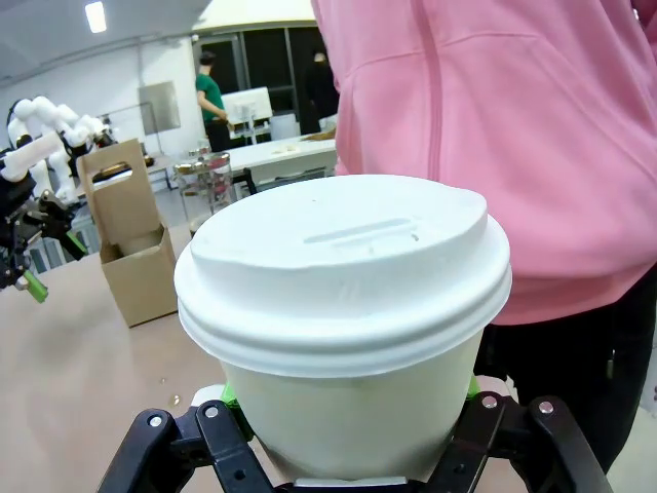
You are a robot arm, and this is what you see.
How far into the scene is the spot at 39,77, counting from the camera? ~4.18 m
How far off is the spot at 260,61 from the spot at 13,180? ~6.37 m
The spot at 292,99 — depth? ~6.19 m
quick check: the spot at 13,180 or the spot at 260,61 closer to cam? the spot at 13,180
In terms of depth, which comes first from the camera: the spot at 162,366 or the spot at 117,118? the spot at 162,366
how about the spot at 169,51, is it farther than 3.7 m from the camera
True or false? true
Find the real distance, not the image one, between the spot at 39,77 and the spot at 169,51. ~2.29 m
